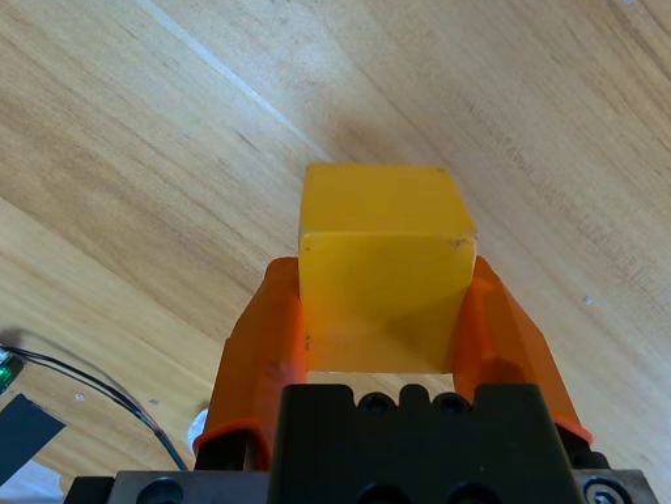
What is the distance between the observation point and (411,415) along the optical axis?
0.076 metres

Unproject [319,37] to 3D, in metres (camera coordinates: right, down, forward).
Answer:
(-0.005, -0.068, 0.161)

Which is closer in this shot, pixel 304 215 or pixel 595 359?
pixel 304 215

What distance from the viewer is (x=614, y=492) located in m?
0.077

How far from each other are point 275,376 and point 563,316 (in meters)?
0.149

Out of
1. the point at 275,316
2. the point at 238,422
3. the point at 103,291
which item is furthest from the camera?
the point at 103,291

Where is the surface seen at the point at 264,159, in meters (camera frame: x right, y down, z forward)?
(-0.024, -0.032, 0.179)

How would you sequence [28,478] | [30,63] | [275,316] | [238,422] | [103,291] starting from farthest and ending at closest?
1. [28,478]
2. [103,291]
3. [30,63]
4. [275,316]
5. [238,422]

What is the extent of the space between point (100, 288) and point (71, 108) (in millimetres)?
70

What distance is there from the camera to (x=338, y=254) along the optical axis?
0.117 metres

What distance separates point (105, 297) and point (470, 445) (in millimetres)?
175

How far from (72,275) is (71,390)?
6.0 cm

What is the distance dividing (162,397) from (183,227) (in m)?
0.085

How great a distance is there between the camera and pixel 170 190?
0.186m

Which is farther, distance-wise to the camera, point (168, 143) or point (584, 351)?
point (584, 351)

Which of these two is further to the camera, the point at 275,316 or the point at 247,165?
the point at 247,165

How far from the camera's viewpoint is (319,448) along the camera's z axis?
0.072m

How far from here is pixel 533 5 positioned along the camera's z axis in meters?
0.154

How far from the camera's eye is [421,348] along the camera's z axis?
0.131m

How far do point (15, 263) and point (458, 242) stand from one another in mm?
174

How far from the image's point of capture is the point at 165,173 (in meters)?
0.183

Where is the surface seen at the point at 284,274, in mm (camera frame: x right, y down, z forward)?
(-13, 6, 133)

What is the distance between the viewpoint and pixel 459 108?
0.555 feet
